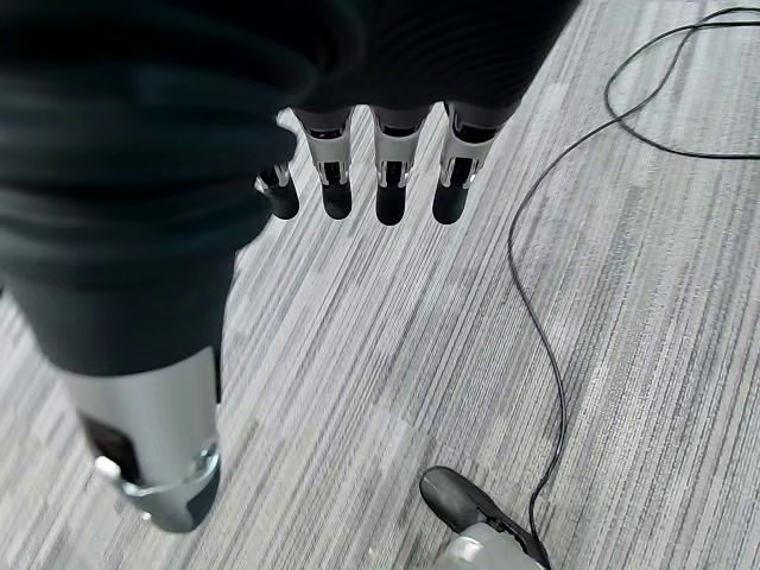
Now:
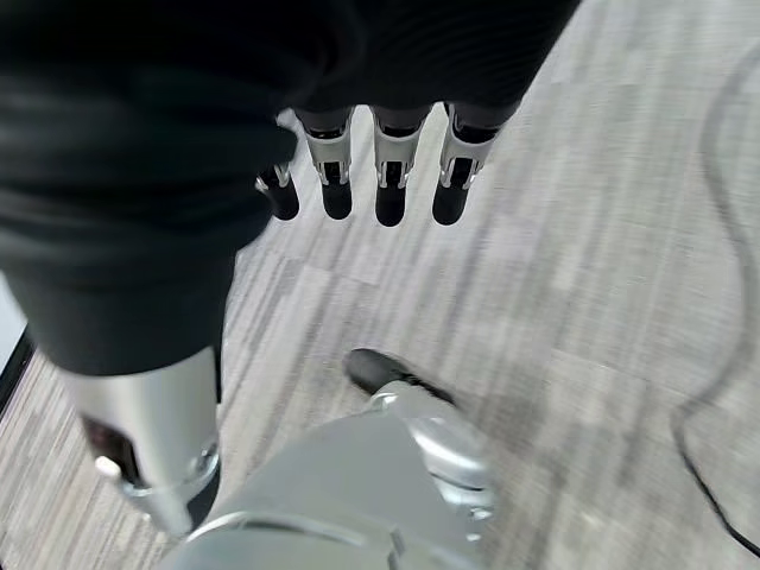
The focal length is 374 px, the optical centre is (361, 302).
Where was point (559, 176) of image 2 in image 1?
[405, 259]
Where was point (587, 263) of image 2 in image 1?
[414, 339]
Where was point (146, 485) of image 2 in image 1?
on the gripper
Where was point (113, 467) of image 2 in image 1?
on the gripper
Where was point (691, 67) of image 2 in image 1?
[516, 174]
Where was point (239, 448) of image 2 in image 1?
hidden
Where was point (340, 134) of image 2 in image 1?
on the gripper
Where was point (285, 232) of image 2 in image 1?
hidden
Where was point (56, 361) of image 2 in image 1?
on the gripper
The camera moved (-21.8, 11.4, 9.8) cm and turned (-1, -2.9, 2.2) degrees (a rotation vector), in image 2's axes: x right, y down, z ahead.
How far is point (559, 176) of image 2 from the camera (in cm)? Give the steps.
In image 1: (405, 259)
Lens distortion: small
Without the rotation = (405, 259) rotated by (1, 2.9, -2.2) degrees = (423, 250)
Parallax in x = 423 - 559 = -136 px
Pixels from centre = 423 - 361 = 62 px
Depth = (focal length · move right - pixels from centre · move ahead) / parallax = (374 · (-21.8) - 62 · 9.8) / (-136) = (-8153.2 - 607.6) / (-136) = -8760.8 / (-136) = 64.4 cm
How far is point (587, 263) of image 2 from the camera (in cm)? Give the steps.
In image 1: (414, 339)
Lens distortion: small
Without the rotation = (414, 339) rotated by (1, 2.9, -2.2) degrees = (435, 330)
Parallax in x = 435 - 587 = -152 px
Pixels from centre = 435 - 361 = 74 px
Depth = (focal length · move right - pixels from centre · move ahead) / parallax = (374 · (-21.8) - 74 · 9.8) / (-152) = (-8153.2 - 725.2) / (-152) = -8878.4 / (-152) = 58.4 cm
